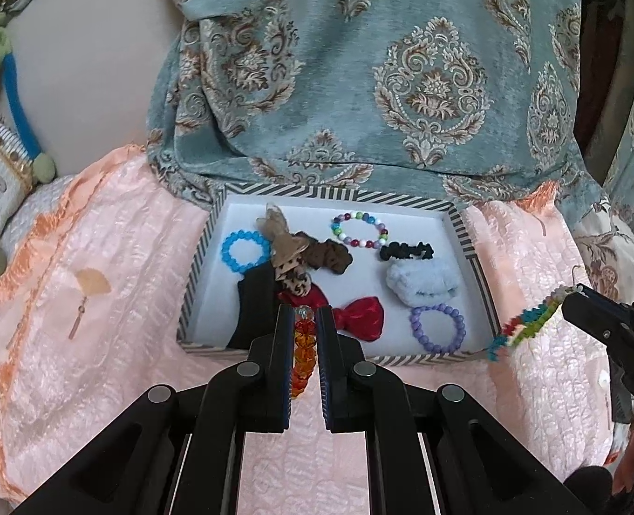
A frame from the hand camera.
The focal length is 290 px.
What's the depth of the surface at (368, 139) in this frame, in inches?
Around 16.4 inches.
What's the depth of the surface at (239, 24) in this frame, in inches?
Around 11.7 inches.
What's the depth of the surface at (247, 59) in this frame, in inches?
Around 14.3 inches.
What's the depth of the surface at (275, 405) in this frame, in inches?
Around 2.7 inches.
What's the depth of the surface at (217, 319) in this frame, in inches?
Around 11.0 inches.
